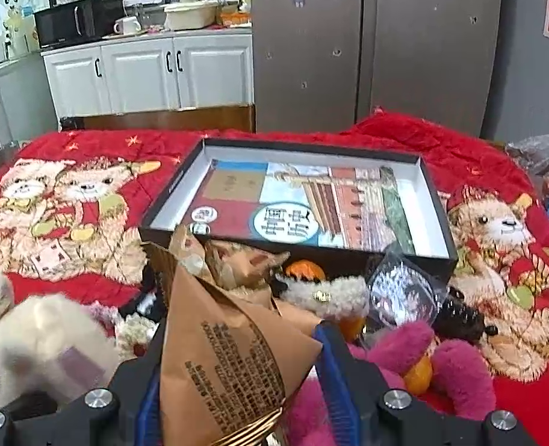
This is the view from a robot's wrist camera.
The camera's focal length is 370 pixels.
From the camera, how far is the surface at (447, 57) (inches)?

The depth is 44.3 in.

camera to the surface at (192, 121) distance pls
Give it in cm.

Around 72.2 cm.

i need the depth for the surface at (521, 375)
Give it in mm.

About 250 mm from the camera.

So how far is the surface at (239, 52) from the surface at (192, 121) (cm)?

approx 110.4 cm

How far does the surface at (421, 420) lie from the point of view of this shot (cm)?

About 6.9 cm from the camera.

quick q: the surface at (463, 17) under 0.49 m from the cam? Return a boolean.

False

